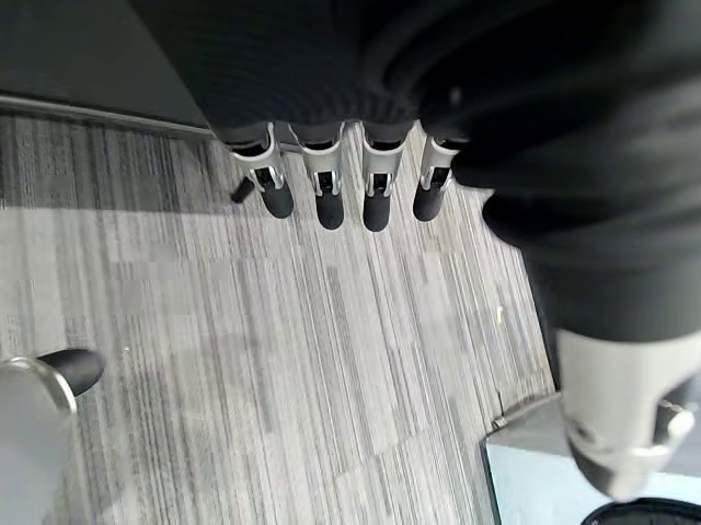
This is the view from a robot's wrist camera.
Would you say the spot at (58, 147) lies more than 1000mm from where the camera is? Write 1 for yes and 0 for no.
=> 0
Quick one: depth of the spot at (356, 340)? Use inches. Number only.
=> 31.0
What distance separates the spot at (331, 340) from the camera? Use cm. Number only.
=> 74.8
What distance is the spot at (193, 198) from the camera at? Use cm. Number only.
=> 62.7
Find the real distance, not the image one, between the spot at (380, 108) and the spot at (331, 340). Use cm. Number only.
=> 68.5
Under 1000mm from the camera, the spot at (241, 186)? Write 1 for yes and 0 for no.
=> 1
